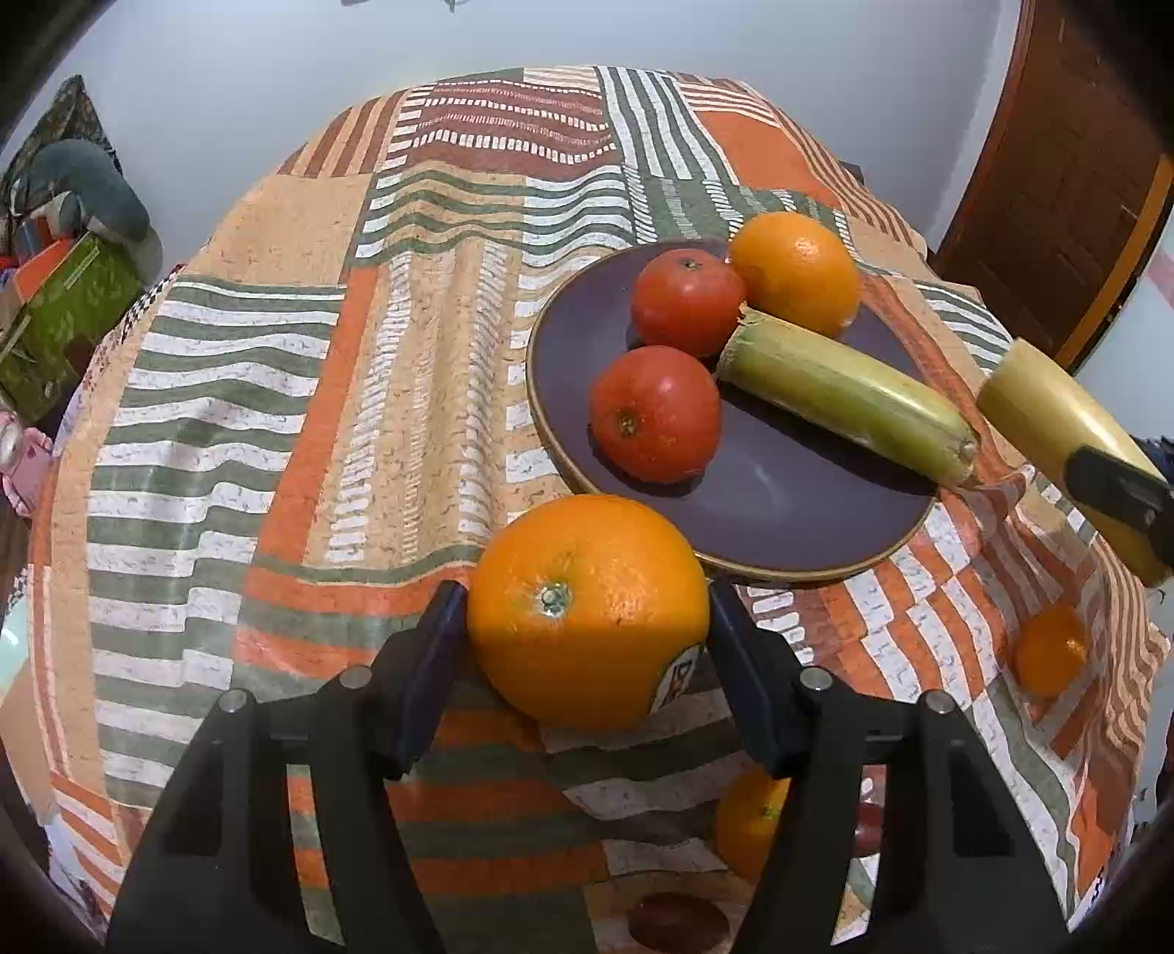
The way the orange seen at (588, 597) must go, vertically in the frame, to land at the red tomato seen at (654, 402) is up.
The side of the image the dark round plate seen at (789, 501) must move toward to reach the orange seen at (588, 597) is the left.
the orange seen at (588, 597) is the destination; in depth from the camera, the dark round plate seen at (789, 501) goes closer
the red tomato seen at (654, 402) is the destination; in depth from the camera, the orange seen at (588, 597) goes farther
